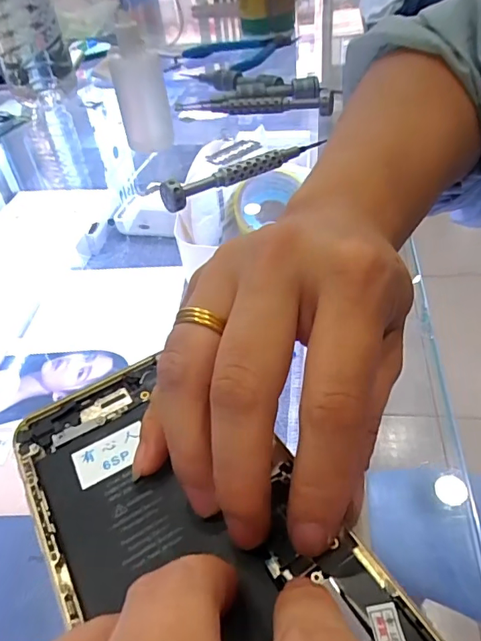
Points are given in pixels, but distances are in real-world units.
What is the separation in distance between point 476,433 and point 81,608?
4.219 ft

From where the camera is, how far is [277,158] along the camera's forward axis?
309 millimetres

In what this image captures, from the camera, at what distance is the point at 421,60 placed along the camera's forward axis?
0.873 ft

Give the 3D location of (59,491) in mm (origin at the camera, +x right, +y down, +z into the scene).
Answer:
(-58, 55, 158)

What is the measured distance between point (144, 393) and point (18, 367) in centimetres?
40.8

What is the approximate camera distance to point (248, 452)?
4.93 inches

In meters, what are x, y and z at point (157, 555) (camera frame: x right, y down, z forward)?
(-0.024, 0.066, 0.138)

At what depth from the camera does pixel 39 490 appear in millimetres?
157

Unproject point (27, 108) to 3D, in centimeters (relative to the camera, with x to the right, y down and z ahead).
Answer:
(-19.7, -19.6, 45.1)

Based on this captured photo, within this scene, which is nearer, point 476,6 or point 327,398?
point 327,398

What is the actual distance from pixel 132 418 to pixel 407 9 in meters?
2.40

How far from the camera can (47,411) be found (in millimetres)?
181

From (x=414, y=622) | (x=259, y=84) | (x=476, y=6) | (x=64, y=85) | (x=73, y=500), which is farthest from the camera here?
(x=64, y=85)

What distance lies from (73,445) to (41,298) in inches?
18.97

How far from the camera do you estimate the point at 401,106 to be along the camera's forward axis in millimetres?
257

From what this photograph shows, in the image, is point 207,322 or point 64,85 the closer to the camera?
point 207,322

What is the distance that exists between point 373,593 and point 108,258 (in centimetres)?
68.3

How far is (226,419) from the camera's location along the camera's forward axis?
12.5 cm

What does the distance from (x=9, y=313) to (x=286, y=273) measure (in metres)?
0.55

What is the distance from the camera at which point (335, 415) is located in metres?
0.12

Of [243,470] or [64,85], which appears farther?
[64,85]

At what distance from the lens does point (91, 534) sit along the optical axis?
14.7cm

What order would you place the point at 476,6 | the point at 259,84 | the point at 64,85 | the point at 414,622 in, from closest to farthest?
1. the point at 414,622
2. the point at 476,6
3. the point at 259,84
4. the point at 64,85
